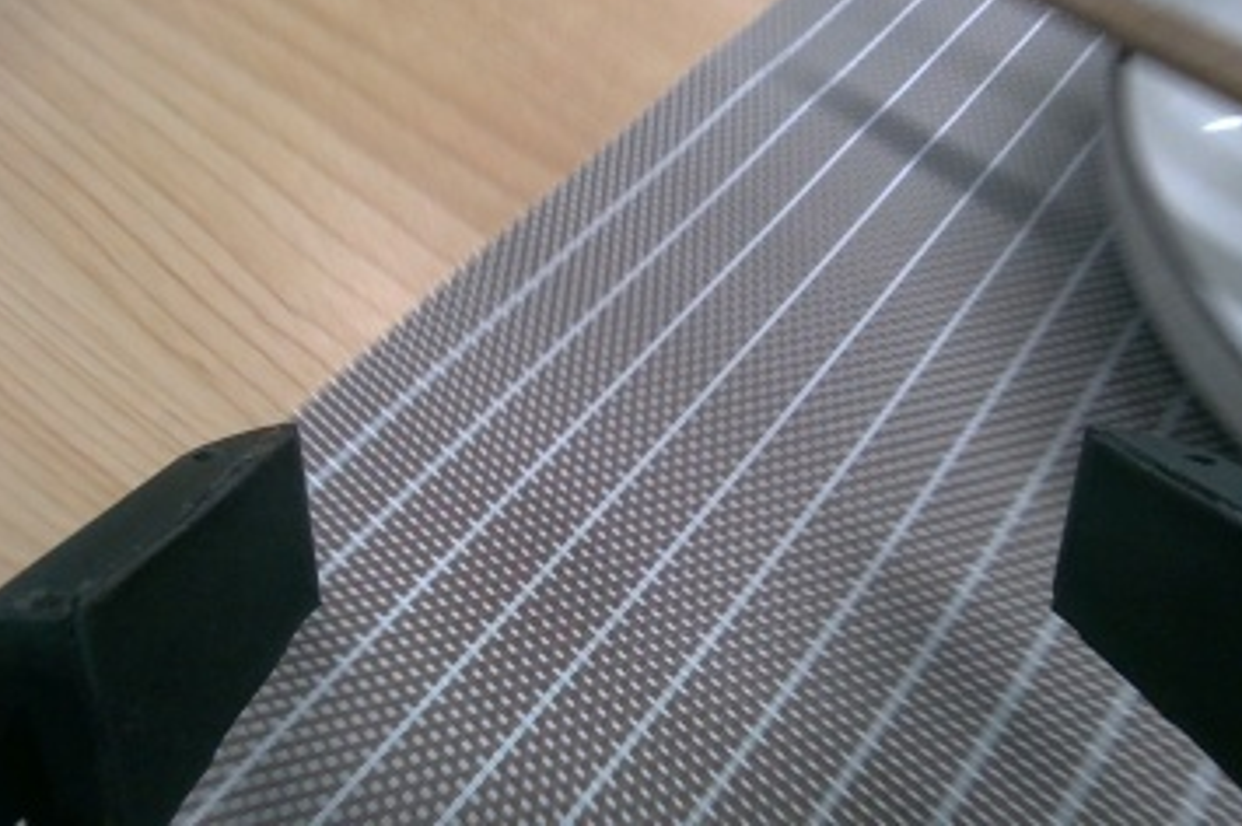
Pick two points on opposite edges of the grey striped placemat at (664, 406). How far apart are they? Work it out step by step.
Actual size ≈ 15.2 cm
Endpoints: (306, 406), (1184, 406)
Apparent size = 1184 − 306 = 878 px
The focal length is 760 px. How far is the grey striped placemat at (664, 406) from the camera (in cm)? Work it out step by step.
Distance = focal length × actual size / apparent size = 760 × 15.2 / 878 = 13.2 cm
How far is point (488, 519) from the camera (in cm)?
12.1
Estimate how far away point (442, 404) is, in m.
0.131
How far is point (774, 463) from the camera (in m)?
0.126
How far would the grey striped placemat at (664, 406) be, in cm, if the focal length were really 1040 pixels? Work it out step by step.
Distance = focal length × actual size / apparent size = 1040 × 15.2 / 878 = 18.0 cm
